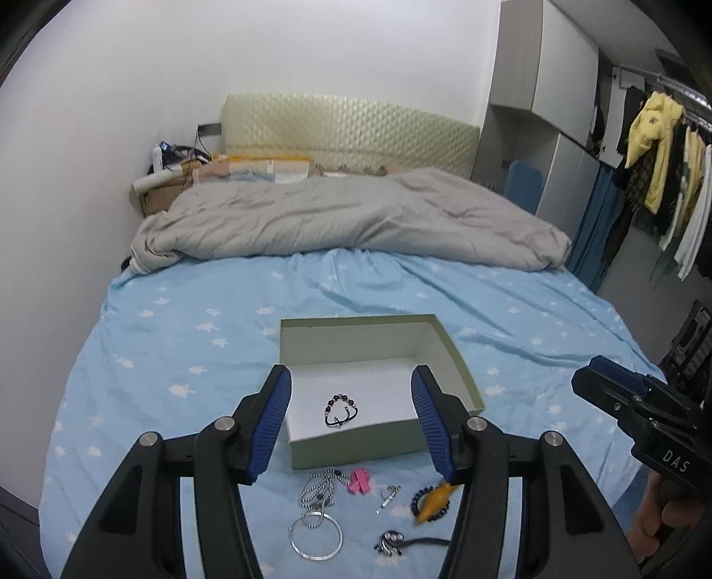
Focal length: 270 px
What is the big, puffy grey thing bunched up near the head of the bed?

Duvet

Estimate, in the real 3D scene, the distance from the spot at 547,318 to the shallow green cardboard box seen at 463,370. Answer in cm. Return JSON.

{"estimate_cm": 52.1}

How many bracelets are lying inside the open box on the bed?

There is one bracelet inside the box.

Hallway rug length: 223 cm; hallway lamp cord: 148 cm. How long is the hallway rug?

The hallway rug is 223 cm long.

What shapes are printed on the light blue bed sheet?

Stars

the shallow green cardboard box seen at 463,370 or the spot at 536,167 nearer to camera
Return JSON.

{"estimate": "shallow green cardboard box seen at 463,370"}

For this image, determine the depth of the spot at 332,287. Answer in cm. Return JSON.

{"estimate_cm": 62.0}

